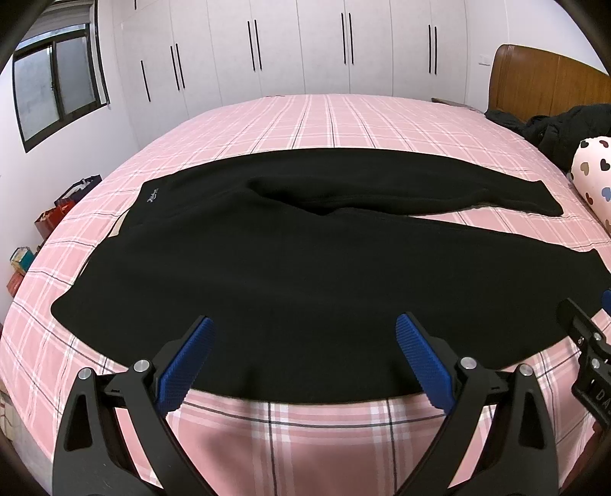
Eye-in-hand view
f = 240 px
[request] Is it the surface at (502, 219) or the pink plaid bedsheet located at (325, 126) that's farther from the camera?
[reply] The pink plaid bedsheet located at (325, 126).
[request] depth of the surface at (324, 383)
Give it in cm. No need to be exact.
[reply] 13 centimetres.
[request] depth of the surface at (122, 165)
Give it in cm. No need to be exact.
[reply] 57 centimetres.
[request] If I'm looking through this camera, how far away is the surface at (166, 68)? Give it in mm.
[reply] 1439 millimetres.
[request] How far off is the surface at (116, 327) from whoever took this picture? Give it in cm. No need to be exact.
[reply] 16 centimetres.
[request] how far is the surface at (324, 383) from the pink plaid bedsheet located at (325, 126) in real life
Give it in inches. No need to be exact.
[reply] 22 inches.
